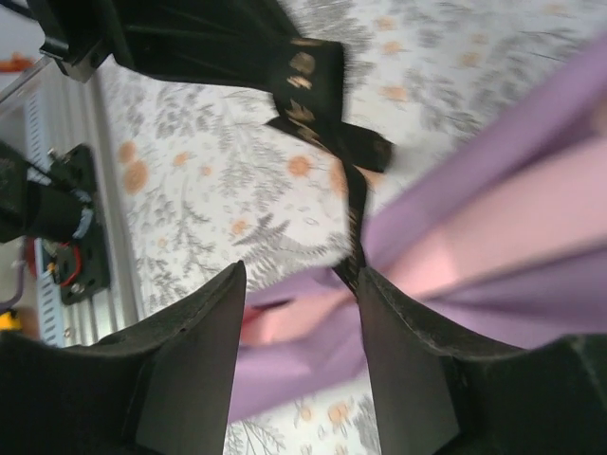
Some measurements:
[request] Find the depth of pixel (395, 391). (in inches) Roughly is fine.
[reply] 4 inches
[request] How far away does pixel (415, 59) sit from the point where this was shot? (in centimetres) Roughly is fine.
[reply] 32 centimetres
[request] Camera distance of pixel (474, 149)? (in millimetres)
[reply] 230 millimetres
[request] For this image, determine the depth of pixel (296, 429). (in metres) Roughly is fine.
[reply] 0.29 metres
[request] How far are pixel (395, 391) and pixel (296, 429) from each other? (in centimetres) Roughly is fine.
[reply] 24 centimetres
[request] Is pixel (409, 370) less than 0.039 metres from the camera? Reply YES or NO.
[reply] NO
